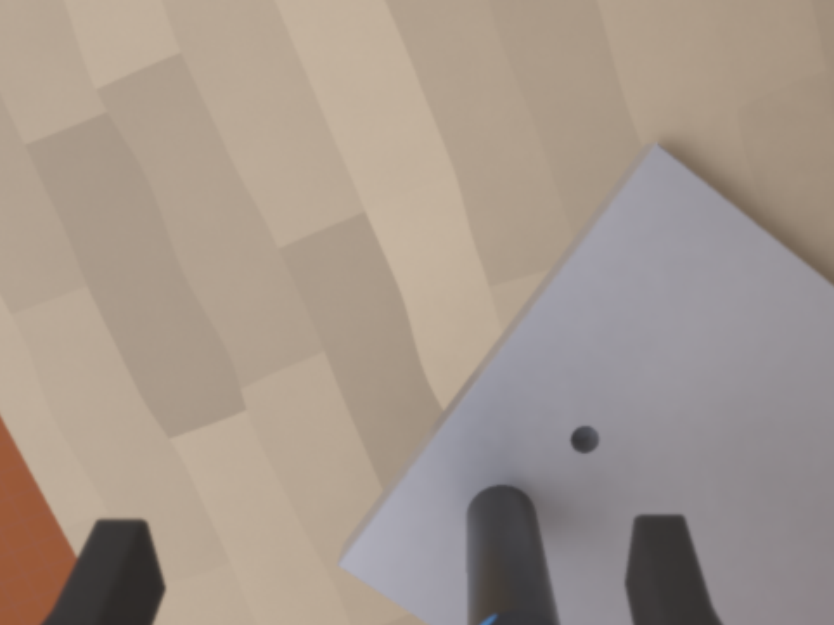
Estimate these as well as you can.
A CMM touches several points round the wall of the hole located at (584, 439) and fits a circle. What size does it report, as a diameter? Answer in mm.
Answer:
7 mm.
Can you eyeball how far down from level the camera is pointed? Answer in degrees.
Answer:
81°.
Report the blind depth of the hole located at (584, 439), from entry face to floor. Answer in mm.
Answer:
11 mm.
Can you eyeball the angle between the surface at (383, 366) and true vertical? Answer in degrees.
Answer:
90°.
